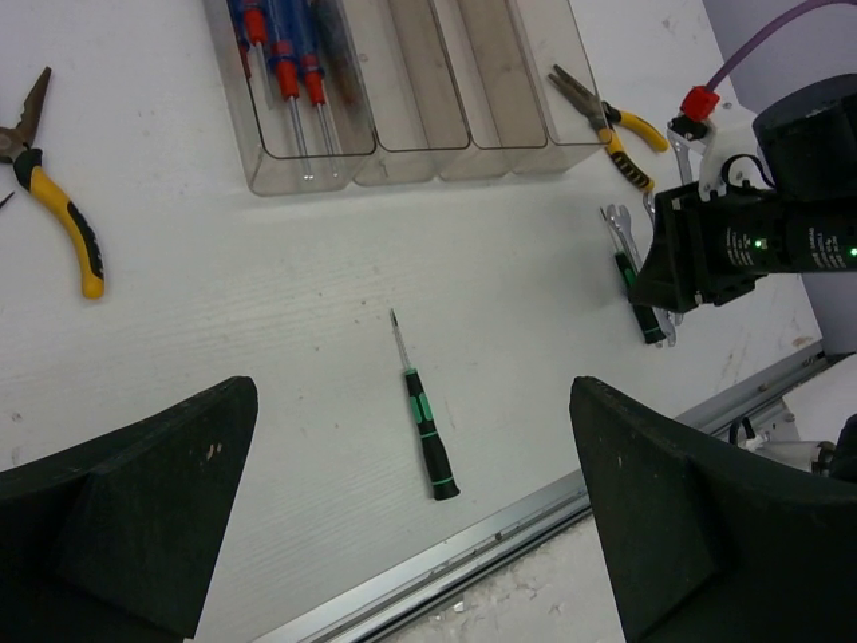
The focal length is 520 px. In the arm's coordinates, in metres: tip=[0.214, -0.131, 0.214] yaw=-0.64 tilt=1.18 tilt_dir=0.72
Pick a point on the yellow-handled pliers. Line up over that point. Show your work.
Yellow-handled pliers: at (19, 153)
Going straight down, the gripper lands at: (268, 427)
Error right in the image ≈ -0.153 m
Error up in the image ≈ 0.149 m
Image right, in the arm's axes = (cos(yaw), sin(yaw)) = (cos(-0.64), sin(-0.64)) = (0.802, -0.597)
Image up, in the arm's axes = (-sin(yaw), cos(yaw)) = (0.597, 0.802)
Move = error right · image right + error up · image up = -0.153 · (0.802, -0.597) + 0.149 · (0.597, 0.802) = (-0.034, 0.211) m
New position = tip + move = (0.214, -0.131) + (-0.034, 0.211) = (0.180, 0.080) m
Distance to move = √((-0.034)² + 0.211²) = 0.214 m
Lined up before moving (within 0.02 m)? 0.214 ≥ 0.02, so no
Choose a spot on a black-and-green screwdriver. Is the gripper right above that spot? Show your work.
Black-and-green screwdriver: at (445, 489)
Going straight down, the gripper lands at: (268, 427)
Error right in the image ≈ 0.125 m
Error up in the image ≈ -0.042 m
Image right, in the arm's axes = (cos(yaw), sin(yaw)) = (cos(-0.64), sin(-0.64)) = (0.802, -0.597)
Image up, in the arm's axes = (-sin(yaw), cos(yaw)) = (0.597, 0.802)
Move = error right · image right + error up · image up = 0.125 · (0.802, -0.597) + (-0.042) · (0.597, 0.802) = (0.075, -0.108) m
New position = tip + move = (0.214, -0.131) + (0.075, -0.108) = (0.289, -0.239) m
Distance to move = √(0.075² + (-0.108)²) = 0.131 m
Lined up (within 0.02 m)? 0.131 ≥ 0.02, so no
